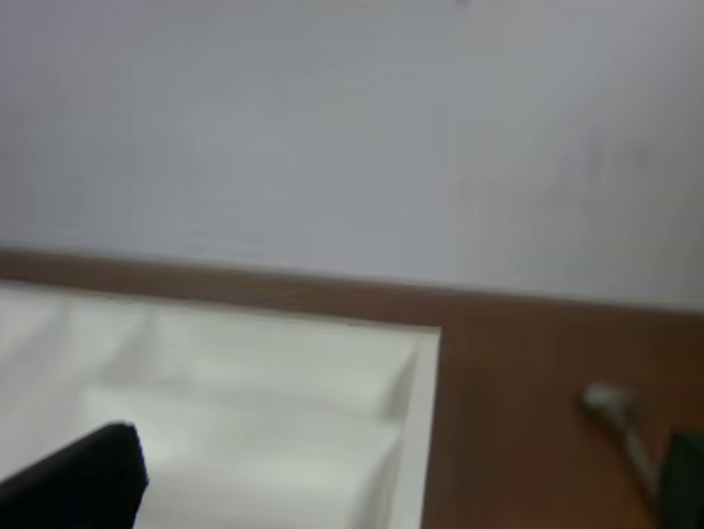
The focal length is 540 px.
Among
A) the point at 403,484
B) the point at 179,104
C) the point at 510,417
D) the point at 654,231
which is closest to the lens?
the point at 403,484

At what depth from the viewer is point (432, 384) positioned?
41.4 centimetres

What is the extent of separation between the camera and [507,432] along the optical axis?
0.436 m

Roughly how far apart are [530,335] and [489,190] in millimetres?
167

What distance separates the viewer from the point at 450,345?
0.545m

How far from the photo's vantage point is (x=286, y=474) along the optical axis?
397 mm

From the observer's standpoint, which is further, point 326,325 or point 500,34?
point 500,34

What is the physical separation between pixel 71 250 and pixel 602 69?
675mm

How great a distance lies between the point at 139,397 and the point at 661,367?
0.468 m

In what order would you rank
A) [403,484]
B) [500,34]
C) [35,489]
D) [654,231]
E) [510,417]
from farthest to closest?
[654,231] > [500,34] > [510,417] > [403,484] > [35,489]

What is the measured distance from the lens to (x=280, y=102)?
0.602 m

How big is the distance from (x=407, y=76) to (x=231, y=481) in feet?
1.361

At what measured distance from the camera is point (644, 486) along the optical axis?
38.4 cm

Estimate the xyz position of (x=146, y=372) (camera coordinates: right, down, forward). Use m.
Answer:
(-0.175, 0.092, 0.483)

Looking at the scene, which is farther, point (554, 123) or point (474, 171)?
point (474, 171)

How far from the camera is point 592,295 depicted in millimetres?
630

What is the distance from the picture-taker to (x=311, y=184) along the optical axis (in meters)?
0.638

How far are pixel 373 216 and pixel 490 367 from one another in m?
0.228

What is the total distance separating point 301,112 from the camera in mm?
603

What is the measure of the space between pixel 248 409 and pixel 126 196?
0.403 meters

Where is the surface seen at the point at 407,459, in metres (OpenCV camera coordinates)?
(0.036, 0.123, 0.345)

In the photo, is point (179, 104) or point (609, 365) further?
point (179, 104)

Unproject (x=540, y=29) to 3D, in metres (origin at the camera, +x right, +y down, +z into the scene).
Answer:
(0.187, -0.233, 0.516)
